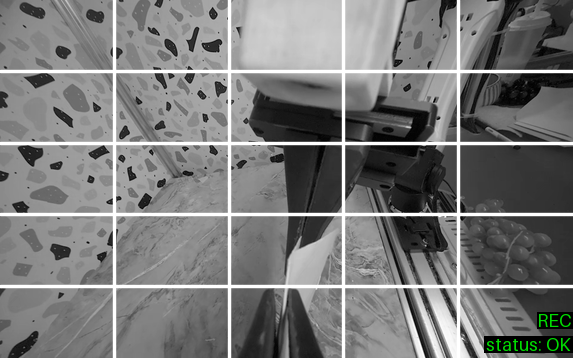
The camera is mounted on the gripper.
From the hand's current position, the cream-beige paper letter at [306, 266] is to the right.
